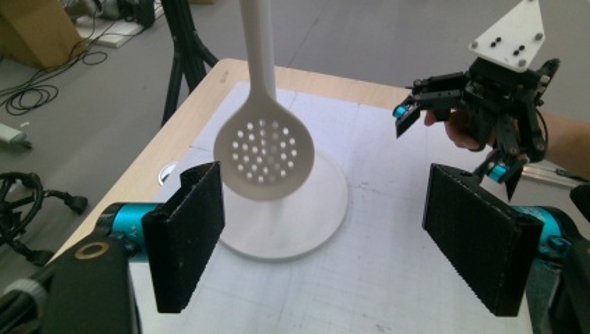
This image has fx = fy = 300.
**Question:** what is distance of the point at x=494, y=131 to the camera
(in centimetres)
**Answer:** Somewhere near 32.5 cm.

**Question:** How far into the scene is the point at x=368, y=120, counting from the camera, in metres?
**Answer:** Somewhere near 0.553 m.

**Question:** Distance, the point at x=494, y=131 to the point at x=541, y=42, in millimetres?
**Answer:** Around 91 mm.

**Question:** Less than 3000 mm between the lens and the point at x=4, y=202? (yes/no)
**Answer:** Yes

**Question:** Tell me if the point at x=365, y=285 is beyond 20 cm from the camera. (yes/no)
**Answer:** Yes

